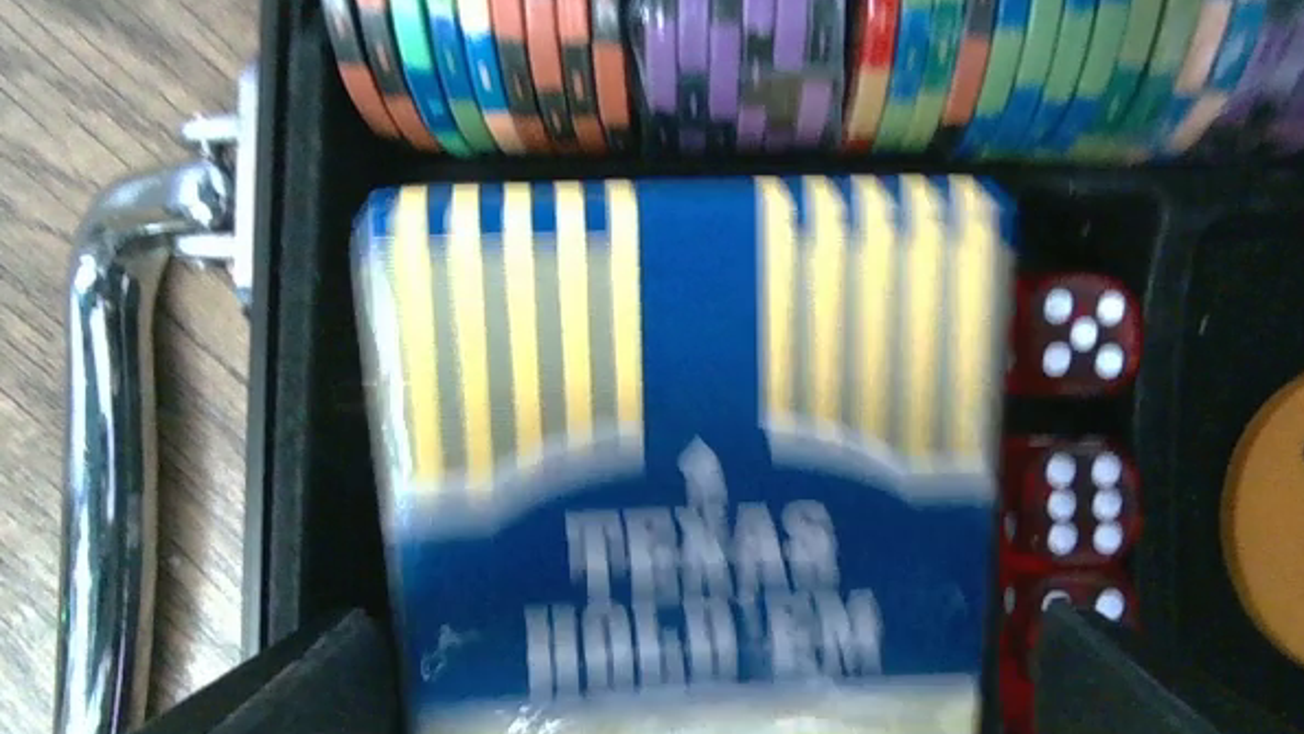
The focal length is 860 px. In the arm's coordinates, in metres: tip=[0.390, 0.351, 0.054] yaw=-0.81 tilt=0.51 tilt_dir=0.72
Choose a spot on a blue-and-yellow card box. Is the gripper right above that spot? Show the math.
Blue-and-yellow card box: pixel (684, 415)
Spot straight below the gripper: (711, 659)
Error right in the image ≈ -0.002 m
Error up in the image ≈ 0.027 m
Image right, in the arm's axes = (cos(yaw), sin(yaw)) = (cos(-0.81), sin(-0.81)) = (0.689, -0.724)
Image up, in the arm's axes = (-sin(yaw), cos(yaw)) = (0.724, 0.689)
Move = error right × image right + error up × image up = -0.002 × (0.689, -0.724) + 0.027 × (0.724, 0.689) = (0.018, 0.020) m
Goal = tip + move = (0.390, 0.351) + (0.018, 0.020) = (0.408, 0.371) m
Length of the move = √(0.018² + 0.020²) = 0.027 m
Lined up (within 0.02 m)? 0.027 ≥ 0.02, so no
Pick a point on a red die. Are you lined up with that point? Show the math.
Red die: pixel (1079, 327)
Spot straight below the gripper: (711, 659)
Error right in the image ≈ 0.049 m
Error up in the image ≈ 0.038 m
Image right, in the arm's axes = (cos(yaw), sin(yaw)) = (cos(-0.81), sin(-0.81)) = (0.689, -0.724)
Image up, in the arm's axes = (-sin(yaw), cos(yaw)) = (0.724, 0.689)
Move = error right × image right + error up × image up = 0.049 × (0.689, -0.724) + 0.038 × (0.724, 0.689) = (0.061, -0.009) m
Goal = tip + move = (0.390, 0.351) + (0.061, -0.009) = (0.451, 0.342) m
Length of the move = √(0.061² + (-0.009)²) = 0.062 m
Lined up (within 0.02 m)? 0.062 ≥ 0.02, so no
